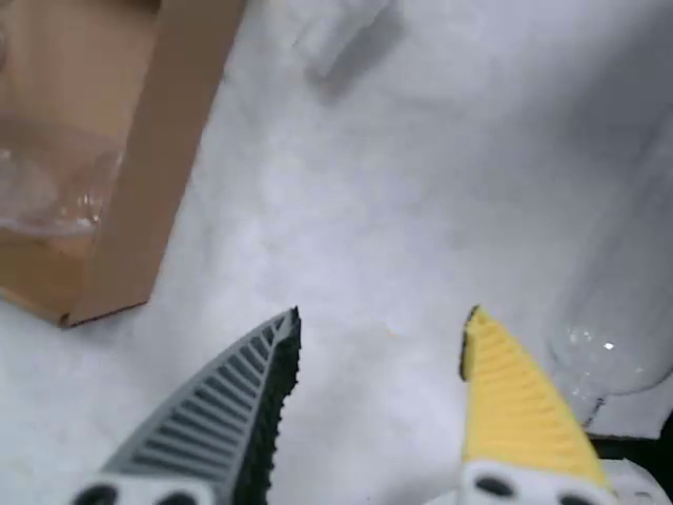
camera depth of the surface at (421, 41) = 9.4 inches
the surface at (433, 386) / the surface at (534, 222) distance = 3.9 inches
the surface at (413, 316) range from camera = 9.8 inches
